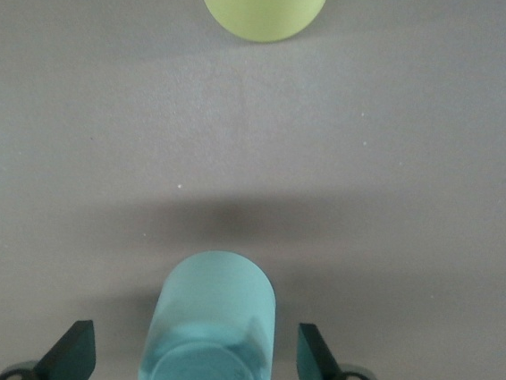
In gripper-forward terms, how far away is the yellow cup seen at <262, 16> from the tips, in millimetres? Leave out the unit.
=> 32
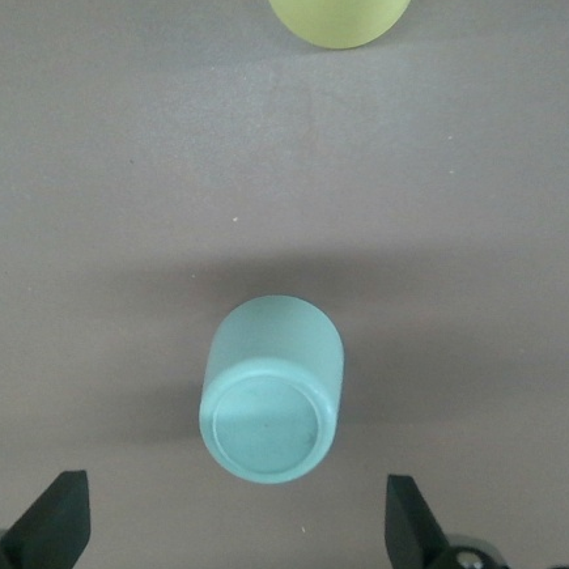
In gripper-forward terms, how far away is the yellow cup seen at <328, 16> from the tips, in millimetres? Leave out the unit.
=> 79
